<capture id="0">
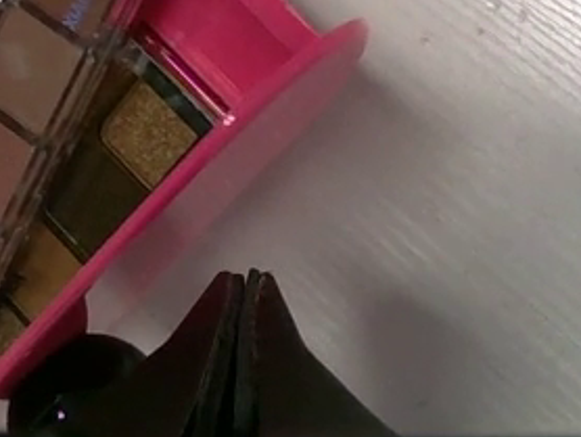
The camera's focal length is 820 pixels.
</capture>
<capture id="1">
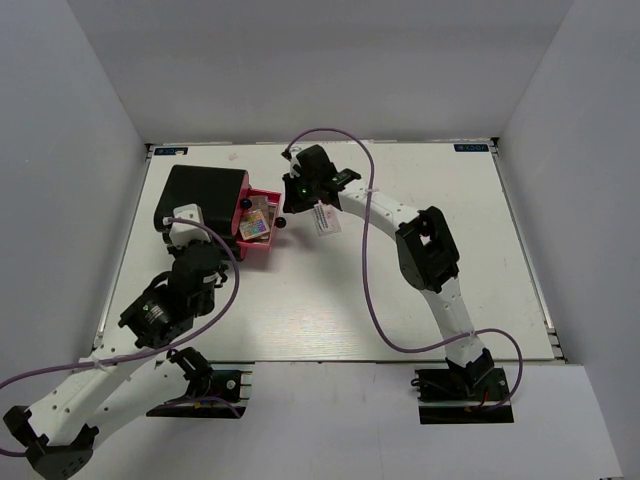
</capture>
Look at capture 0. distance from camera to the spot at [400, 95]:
21 centimeters
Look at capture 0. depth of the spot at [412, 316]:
22 centimeters
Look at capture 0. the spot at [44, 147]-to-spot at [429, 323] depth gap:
7 centimeters
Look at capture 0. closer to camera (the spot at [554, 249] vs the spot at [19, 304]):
the spot at [19, 304]
